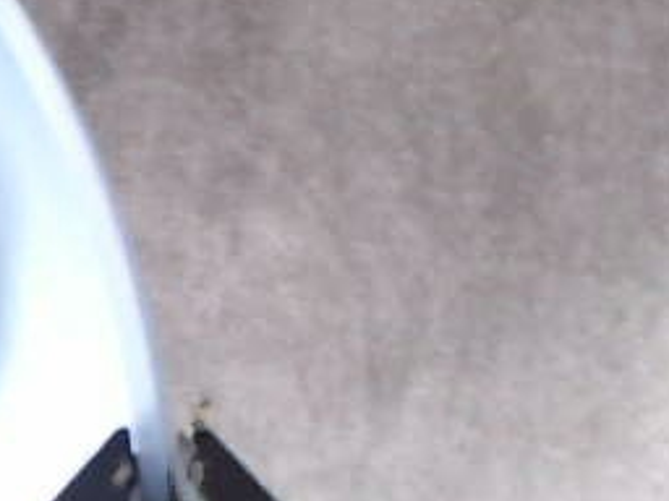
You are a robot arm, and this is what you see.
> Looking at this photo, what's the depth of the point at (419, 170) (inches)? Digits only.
9.7
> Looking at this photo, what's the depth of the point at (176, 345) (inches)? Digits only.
10.5
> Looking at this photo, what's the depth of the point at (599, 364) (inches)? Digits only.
9.2
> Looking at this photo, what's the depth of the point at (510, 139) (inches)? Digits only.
9.5
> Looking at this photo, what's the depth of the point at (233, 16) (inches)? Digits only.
10.2
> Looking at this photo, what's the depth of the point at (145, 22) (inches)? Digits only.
10.5
